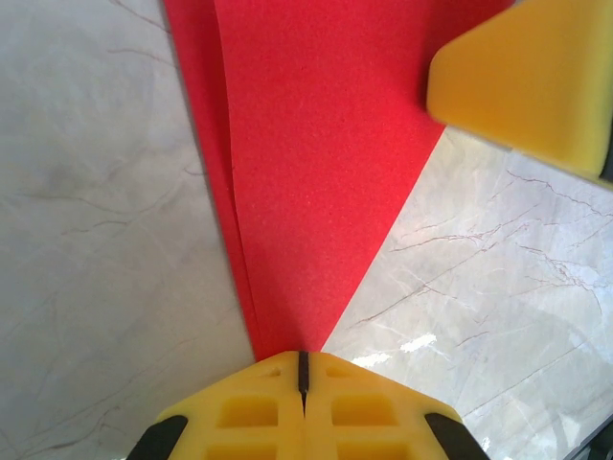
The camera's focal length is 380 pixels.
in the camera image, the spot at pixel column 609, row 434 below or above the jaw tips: below
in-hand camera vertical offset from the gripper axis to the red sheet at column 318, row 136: up by 56 millimetres
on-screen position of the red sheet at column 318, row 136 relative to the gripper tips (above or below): above
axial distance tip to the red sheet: 11 millimetres
